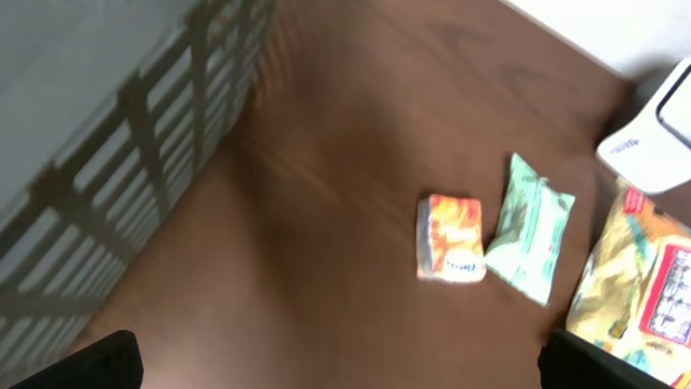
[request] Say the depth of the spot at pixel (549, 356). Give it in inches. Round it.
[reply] 4 in
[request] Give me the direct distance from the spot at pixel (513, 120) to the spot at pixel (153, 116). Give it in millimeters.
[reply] 409 mm
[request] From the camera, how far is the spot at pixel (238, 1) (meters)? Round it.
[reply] 0.17 m
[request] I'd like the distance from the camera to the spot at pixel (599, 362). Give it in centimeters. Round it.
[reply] 7 cm
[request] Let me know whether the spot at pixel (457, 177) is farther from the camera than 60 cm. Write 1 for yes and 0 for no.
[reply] 0
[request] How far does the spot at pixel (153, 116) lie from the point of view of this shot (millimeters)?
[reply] 151 mm
